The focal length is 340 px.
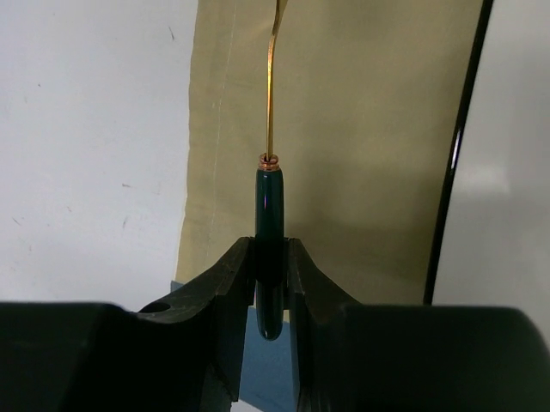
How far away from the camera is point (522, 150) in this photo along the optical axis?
4.97 inches

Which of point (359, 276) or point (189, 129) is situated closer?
point (359, 276)

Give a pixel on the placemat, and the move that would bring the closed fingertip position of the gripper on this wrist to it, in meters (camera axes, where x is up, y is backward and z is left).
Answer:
(361, 129), offset (0.052, -0.001, -0.041)

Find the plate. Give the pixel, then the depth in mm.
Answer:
(515,171), 129 mm

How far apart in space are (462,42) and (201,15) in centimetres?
12.2

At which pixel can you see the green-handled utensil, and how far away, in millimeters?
(269, 197), 130 millimeters

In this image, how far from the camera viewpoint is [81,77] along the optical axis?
20.9 cm

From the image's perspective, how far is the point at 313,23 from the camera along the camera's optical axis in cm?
14.9

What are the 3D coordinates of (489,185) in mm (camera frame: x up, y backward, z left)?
(7, -133, -82)

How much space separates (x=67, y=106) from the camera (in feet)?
0.717

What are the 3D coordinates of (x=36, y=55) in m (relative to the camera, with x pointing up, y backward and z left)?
(0.097, -0.219, 0.162)

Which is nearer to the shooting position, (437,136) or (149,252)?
(437,136)

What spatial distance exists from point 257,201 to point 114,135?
0.127m

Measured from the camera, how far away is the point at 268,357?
0.190m

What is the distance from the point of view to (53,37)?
0.690ft

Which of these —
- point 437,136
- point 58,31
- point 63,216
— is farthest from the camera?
point 63,216

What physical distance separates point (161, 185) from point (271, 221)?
99mm

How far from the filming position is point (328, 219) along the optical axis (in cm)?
16.3

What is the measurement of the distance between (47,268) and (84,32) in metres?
0.178

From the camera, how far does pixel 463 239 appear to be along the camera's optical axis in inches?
5.60
